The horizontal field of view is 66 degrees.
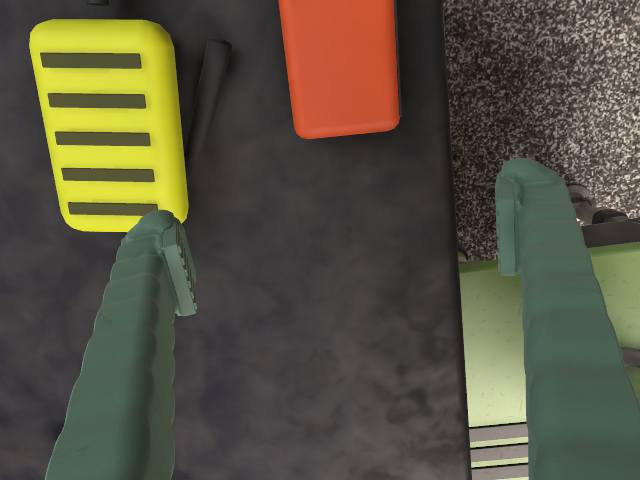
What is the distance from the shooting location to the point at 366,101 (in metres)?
0.359

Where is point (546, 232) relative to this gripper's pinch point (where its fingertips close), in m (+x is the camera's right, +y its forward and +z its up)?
(0.062, -0.079, -0.004)

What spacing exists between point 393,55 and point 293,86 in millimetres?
74

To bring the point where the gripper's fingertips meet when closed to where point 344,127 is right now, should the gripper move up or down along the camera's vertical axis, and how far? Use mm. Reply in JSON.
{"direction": "up", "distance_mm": 76}

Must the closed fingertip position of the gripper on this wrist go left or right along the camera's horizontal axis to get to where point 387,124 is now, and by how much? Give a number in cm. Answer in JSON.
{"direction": "right", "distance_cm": 4.1}

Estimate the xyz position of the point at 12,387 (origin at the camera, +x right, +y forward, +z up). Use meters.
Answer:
(-0.314, 0.507, -0.151)

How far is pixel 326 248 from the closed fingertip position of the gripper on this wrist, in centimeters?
20.6

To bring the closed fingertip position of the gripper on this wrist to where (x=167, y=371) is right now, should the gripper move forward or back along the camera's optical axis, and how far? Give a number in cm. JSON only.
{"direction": "back", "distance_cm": 8.4}

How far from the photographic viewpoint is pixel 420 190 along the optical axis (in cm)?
41.7

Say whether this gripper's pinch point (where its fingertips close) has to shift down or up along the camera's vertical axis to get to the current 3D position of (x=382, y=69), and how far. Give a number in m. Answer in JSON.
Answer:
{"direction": "up", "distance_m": 0.114}

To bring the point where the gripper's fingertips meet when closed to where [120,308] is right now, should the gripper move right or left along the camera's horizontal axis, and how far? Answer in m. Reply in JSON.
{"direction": "left", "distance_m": 0.070}

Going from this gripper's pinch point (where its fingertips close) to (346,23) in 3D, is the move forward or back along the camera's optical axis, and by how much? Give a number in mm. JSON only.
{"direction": "forward", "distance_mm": 107}

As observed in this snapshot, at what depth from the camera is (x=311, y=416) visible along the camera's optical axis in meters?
0.507

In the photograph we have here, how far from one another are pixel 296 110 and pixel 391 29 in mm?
86

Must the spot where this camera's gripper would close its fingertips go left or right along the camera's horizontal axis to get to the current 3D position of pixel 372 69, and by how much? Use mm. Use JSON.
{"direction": "right", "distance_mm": 28}

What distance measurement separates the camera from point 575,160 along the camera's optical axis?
3.737 ft

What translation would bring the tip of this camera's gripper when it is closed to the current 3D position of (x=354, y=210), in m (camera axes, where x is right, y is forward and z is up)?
(0.021, 0.192, 0.018)

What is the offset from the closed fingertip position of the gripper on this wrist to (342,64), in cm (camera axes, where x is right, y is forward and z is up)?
(0.7, 11.6, 11.7)

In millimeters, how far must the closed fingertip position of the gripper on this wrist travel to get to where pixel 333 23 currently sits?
178

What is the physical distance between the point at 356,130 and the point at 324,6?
0.087 meters
